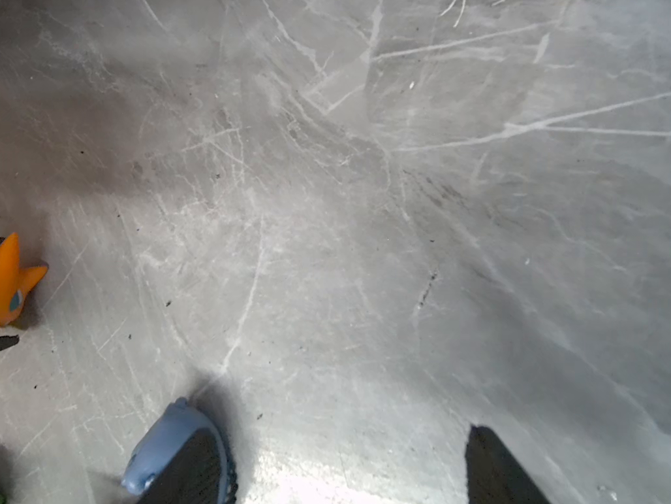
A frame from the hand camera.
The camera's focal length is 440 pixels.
Distance from the claw tips to the blue toy at pixel (x=183, y=419) is estimated at 0.100 metres.
